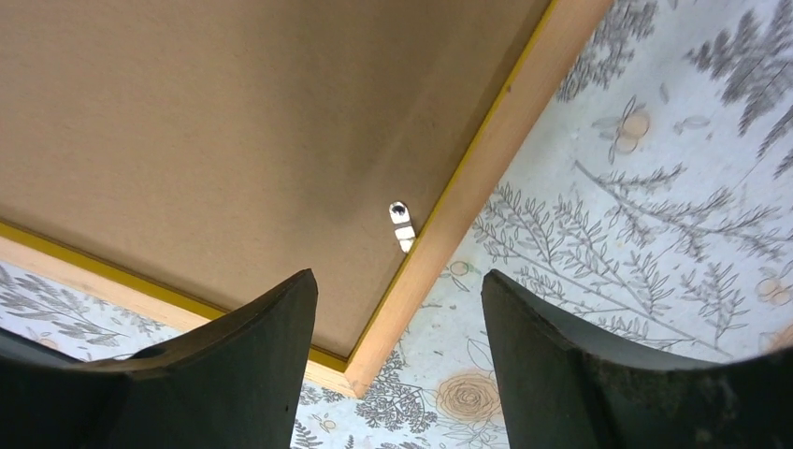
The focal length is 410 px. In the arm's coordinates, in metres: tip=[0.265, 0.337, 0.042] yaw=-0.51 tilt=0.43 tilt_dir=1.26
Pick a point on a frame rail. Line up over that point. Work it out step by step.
Frame rail: pixel (486, 159)
Going straight down, the gripper lands at: (404, 240)
Gap right in the image ≈ 0.031 m
Gap up in the image ≈ 0.039 m
Image right, in the arm's axes = (cos(yaw), sin(yaw)) = (cos(-0.51), sin(-0.51)) = (0.873, -0.488)
Image up, in the arm's axes = (-sin(yaw), cos(yaw)) = (0.488, 0.873)
Move = gap right × image right + gap up × image up = 0.031 × (0.873, -0.488) + 0.039 × (0.488, 0.873) = (0.046, 0.019) m
Goal = tip + move = (0.265, 0.337) + (0.046, 0.019) = (0.311, 0.356) m
Length of the move = √(0.046² + 0.019²) = 0.050 m
Already lined up (within 0.02 m)? 0.050 ≥ 0.02, so no
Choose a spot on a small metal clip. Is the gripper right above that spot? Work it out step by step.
Small metal clip: pixel (401, 224)
Going straight down, the gripper lands at: (404, 240)
Gap right in the image ≈ -0.002 m
Gap up in the image ≈ 0.007 m
Image right, in the arm's axes = (cos(yaw), sin(yaw)) = (cos(-0.51), sin(-0.51)) = (0.873, -0.488)
Image up, in the arm's axes = (-sin(yaw), cos(yaw)) = (0.488, 0.873)
Move = gap right × image right + gap up × image up = -0.002 × (0.873, -0.488) + 0.007 × (0.488, 0.873) = (0.002, 0.007) m
Goal = tip + move = (0.265, 0.337) + (0.002, 0.007) = (0.267, 0.344) m
Length of the move = √(0.002² + 0.007²) = 0.007 m
Lined up (within 0.02 m)? 0.007 < 0.02, so yes
